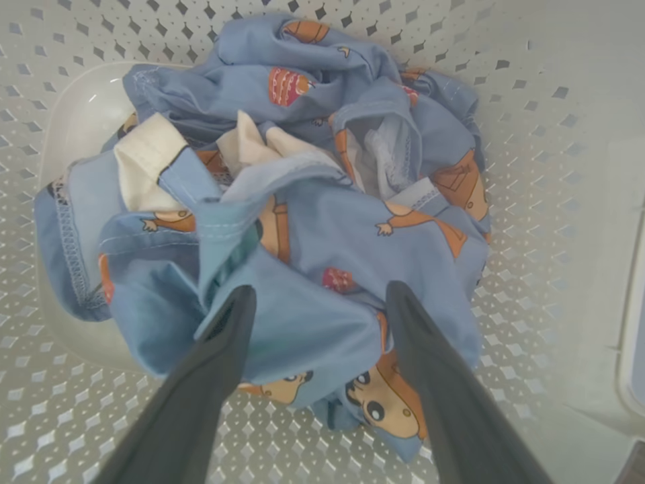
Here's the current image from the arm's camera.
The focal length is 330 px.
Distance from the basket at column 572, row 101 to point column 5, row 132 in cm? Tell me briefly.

Roughly 22.8 cm in a straight line.

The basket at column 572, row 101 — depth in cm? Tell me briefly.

About 11.1 cm.

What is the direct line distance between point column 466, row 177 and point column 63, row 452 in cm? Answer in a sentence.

That's roughly 21.8 cm.

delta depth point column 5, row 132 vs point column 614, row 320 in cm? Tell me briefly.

3.8 cm farther.

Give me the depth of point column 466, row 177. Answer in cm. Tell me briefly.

Somewhere near 16.5 cm.

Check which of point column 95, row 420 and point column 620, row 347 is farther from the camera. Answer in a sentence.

Point column 95, row 420 lies farther out.

